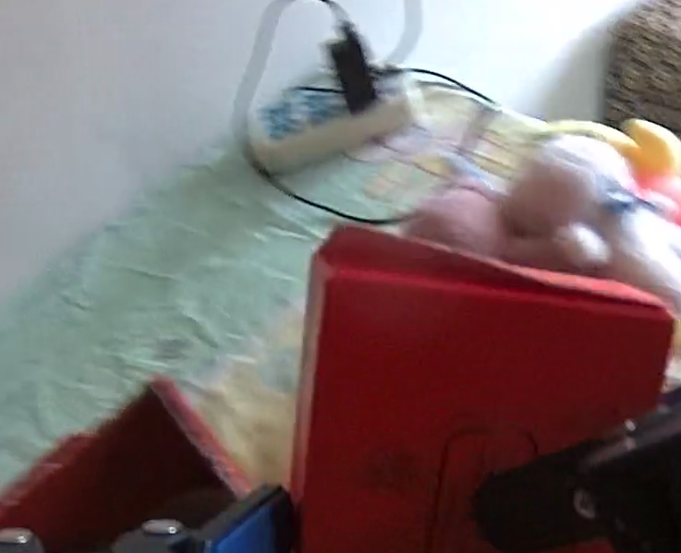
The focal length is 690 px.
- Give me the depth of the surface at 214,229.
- Roughly 651 mm from the viewpoint.
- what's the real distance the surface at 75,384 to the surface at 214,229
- Estimated: 196 mm.
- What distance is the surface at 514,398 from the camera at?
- 125 mm from the camera.
